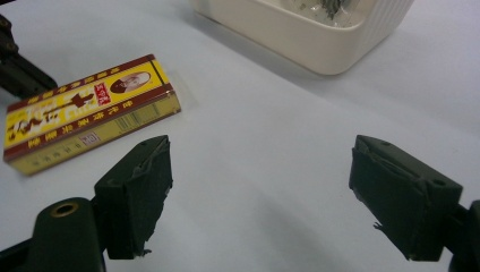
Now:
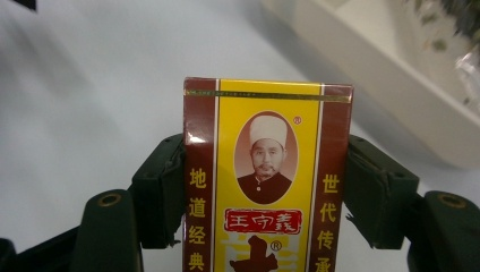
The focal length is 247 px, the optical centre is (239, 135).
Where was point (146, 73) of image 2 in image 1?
[103, 52]
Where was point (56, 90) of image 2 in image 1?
hidden
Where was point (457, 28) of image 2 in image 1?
out of view
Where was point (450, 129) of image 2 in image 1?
[303, 37]
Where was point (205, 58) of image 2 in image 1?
[149, 41]
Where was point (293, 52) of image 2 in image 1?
[215, 32]
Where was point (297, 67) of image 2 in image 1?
[217, 39]
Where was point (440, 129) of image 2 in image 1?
[301, 41]
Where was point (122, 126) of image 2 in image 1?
hidden
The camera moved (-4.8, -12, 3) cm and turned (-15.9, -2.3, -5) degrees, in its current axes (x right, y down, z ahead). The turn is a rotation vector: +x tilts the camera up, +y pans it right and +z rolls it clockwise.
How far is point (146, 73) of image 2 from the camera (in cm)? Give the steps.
Same point in image 1: (103, 52)
Lens distortion: small
Corrected for the turn = (103, 52) rotated by (15.9, 2.3, 5) degrees = (108, -45)
Parallax in y = -45 − 73 = -118 px
Pixels from centre = -45 − 135 = -180 px
Depth = (focal length × move down − pixels from centre × move ahead) ÷ parallax = (247 × (-12) − (-180) × 3) ÷ (-118) = (-2964 − (-540)) ÷ (-118) = -2424 ÷ (-118) = 20.5 cm
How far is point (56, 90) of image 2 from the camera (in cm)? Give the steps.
Same point in image 1: hidden, so can't triangulate
Depth ≈ 20.2 cm
